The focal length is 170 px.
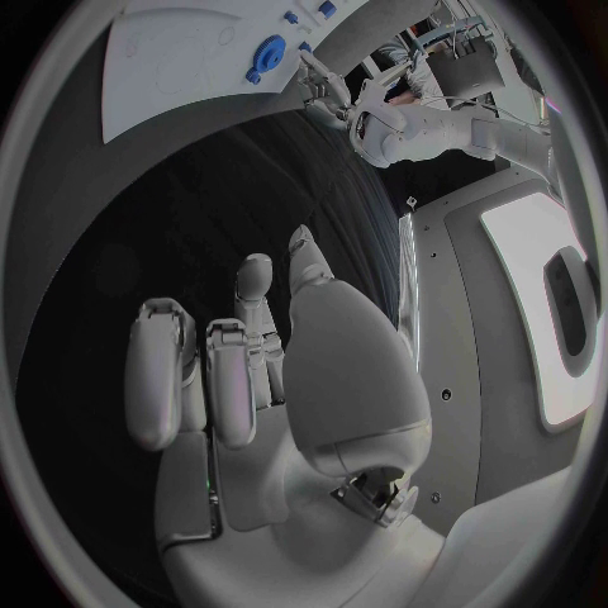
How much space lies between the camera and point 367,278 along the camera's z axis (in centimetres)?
113.8

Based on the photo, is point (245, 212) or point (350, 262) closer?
point (245, 212)

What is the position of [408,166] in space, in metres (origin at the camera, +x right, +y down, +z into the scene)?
(1.699, -1.696, 2.011)

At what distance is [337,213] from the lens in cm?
100.8

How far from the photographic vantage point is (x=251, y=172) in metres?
0.60

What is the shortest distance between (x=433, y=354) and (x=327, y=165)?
1460mm

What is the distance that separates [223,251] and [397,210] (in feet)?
10.38

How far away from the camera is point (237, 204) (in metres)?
0.54

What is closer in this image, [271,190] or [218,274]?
[218,274]

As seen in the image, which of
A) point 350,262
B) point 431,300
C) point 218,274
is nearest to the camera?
point 218,274

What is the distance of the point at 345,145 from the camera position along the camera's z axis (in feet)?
4.75

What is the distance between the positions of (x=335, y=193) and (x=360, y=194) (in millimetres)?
529

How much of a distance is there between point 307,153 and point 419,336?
4.933 feet

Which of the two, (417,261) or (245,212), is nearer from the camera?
(245,212)

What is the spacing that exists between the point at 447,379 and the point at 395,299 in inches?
30.98

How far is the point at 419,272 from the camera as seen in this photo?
1.73 m

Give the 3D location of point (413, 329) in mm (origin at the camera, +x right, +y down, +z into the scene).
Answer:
(1046, 197, 1350)

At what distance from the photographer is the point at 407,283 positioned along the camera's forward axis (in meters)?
1.74

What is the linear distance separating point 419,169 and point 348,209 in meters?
2.06

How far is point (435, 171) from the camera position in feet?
6.08

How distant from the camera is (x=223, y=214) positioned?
499mm

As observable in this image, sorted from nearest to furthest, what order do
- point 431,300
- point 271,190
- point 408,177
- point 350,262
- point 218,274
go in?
point 218,274
point 271,190
point 350,262
point 431,300
point 408,177

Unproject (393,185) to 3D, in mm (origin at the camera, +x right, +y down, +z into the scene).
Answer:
(1562, -1558, 2329)
